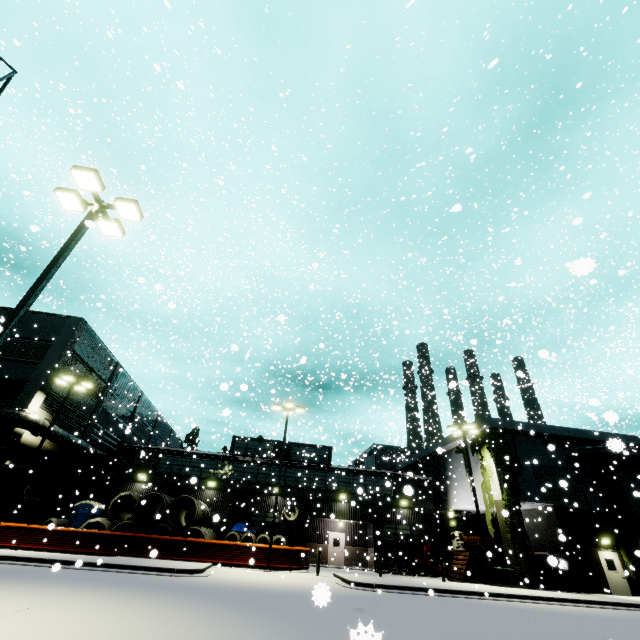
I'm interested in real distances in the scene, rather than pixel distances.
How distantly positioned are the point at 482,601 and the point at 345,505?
16.1 meters

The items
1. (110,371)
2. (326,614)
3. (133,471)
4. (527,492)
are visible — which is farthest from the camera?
(110,371)

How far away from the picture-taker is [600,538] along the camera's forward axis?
75.1 feet

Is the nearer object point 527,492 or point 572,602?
point 572,602

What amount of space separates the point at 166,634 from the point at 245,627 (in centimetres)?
181

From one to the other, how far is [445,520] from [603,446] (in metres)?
14.9

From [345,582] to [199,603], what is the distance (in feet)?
34.6

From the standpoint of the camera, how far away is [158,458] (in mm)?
29516

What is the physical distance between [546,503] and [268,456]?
80.1ft

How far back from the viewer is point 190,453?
3003cm

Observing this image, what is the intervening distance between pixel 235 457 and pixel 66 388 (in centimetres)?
1514

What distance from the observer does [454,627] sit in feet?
29.6

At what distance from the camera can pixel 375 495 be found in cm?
3052

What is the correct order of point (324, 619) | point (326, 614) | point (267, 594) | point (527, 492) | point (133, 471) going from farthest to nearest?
point (133, 471) → point (527, 492) → point (267, 594) → point (326, 614) → point (324, 619)

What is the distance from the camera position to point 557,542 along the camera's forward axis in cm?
2250

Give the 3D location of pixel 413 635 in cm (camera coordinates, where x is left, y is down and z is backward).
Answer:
(-226, 763, -774)

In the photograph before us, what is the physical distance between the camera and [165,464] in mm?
29453

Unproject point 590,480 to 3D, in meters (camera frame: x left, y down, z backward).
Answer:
(-21.21, 12.59, -25.09)

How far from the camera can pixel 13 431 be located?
20.6 meters

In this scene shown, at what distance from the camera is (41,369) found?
75.6 feet

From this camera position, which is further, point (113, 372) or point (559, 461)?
point (113, 372)

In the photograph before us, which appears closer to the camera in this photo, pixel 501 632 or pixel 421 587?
pixel 501 632

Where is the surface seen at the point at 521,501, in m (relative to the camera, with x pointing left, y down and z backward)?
(-14.59, 13.14, -23.17)
